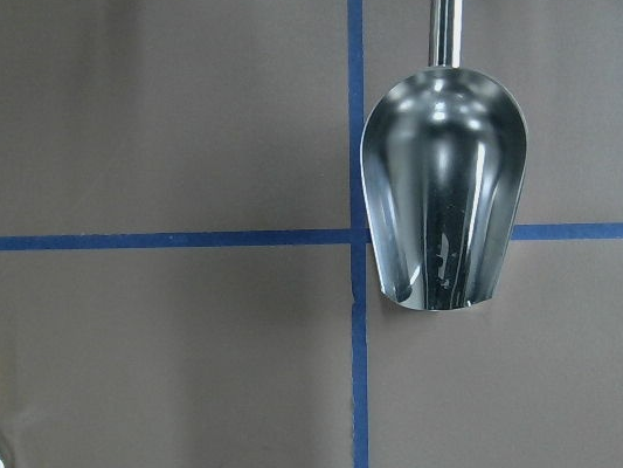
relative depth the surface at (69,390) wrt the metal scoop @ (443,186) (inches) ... 2.2
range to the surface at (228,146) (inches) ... 14.7
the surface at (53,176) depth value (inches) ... 15.2
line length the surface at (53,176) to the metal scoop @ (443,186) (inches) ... 10.5
